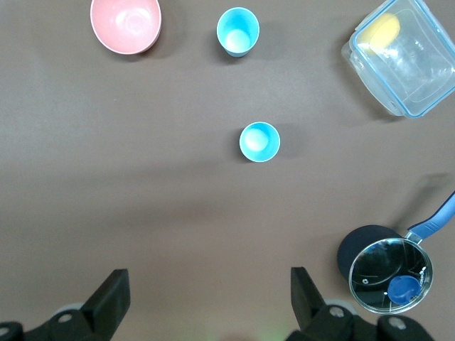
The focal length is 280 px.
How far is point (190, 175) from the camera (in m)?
0.620
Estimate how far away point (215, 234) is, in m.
0.643
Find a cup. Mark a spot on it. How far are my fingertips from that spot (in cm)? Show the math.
Where the fingertips would meet: at (211, 271), depth ≈ 16.4 cm
Cup: at (237, 28), depth ≈ 55.4 cm
Ahead = object depth - fingertip depth = 55.4 - 16.4 = 39.0 cm
Right of the fingertips ≈ 2.8 cm
Down from the fingertips ≈ -35.1 cm
Distance = √(ahead² + right² + down²) = √(39.0² + 2.8² + (-35.1)²) = 52.5 cm
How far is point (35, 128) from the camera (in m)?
0.609
